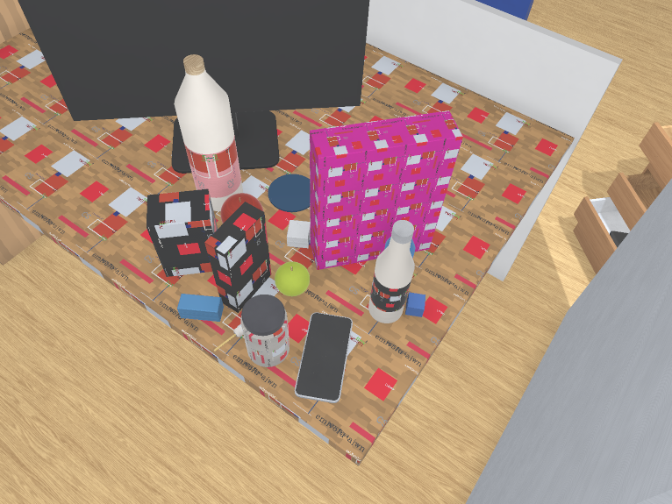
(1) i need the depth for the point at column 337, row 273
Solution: 1.005 m.
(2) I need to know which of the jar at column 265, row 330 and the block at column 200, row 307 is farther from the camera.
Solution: The block.
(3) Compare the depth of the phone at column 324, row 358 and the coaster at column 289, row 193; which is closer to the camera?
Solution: The phone.
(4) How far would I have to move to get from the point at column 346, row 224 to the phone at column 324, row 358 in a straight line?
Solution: 0.221 m.
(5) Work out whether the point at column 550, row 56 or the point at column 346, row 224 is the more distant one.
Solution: The point at column 550, row 56.
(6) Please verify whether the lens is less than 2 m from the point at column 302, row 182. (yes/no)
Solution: Yes.
